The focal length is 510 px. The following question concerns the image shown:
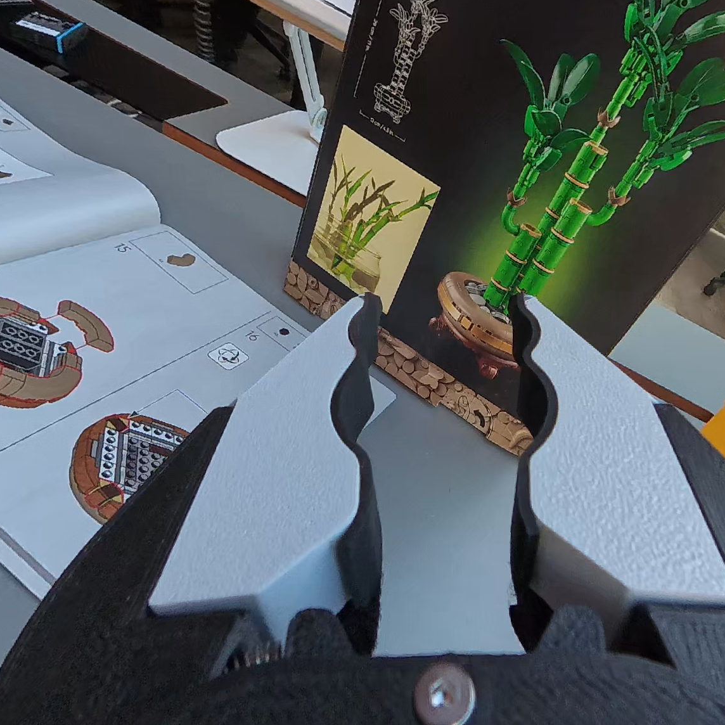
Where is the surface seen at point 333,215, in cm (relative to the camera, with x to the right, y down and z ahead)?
(-1.2, -8.5, 29.6)

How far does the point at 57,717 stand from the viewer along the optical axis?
0.061 metres

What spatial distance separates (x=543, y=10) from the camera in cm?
18.9

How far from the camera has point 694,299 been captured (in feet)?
7.758

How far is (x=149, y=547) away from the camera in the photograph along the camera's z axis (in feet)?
0.250

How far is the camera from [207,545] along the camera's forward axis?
0.075 m

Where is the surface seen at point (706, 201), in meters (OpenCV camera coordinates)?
(0.141, -0.066, 0.183)

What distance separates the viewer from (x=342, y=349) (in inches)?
4.36

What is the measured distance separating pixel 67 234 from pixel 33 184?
0.040m

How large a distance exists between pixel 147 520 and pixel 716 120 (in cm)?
22.0

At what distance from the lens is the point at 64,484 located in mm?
230

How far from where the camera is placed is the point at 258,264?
1.185 ft

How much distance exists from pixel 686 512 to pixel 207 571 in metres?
0.066

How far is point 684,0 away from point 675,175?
0.061 meters

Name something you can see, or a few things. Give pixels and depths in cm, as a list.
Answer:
- upright set box (569, 63): 19.1 cm
